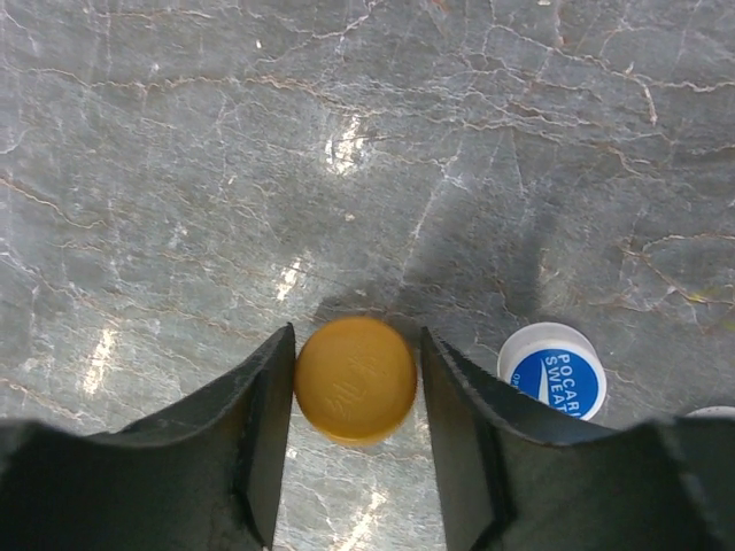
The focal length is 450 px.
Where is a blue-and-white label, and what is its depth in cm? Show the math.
Position in the image: (552, 375)
Opposite edges: (523, 360), (597, 397)
Size in pixels = sqrt((597 - 523)^2 + (397 - 360)^2) = 83 px
Real size ≈ 2.3 cm
Depth = focal length * real size / size in pixels = 450 * 2.3 / 83 = 12.5 cm
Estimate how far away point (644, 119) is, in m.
0.124
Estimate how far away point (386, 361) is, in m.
0.135
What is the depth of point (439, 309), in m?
0.149
